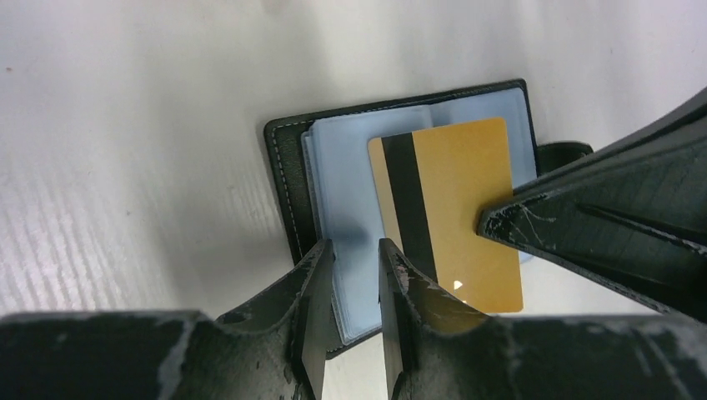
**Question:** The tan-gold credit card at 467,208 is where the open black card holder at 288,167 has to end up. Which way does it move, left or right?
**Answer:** Right.

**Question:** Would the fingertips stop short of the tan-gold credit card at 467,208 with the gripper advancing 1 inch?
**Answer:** Nope.

